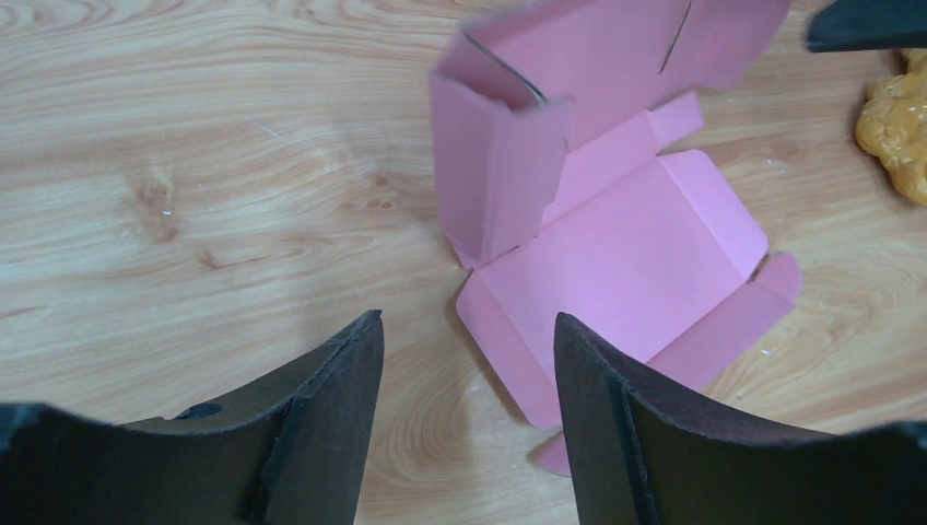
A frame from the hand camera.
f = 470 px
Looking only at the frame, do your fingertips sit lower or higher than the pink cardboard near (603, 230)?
In the frame, the fingertips appear lower than the pink cardboard near (603, 230).

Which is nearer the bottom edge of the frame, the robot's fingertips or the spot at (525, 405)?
The spot at (525, 405) is closer to the bottom edge than the robot's fingertips.

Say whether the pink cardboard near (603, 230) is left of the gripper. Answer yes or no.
no

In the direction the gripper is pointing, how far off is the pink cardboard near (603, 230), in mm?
Around 77 mm to go.

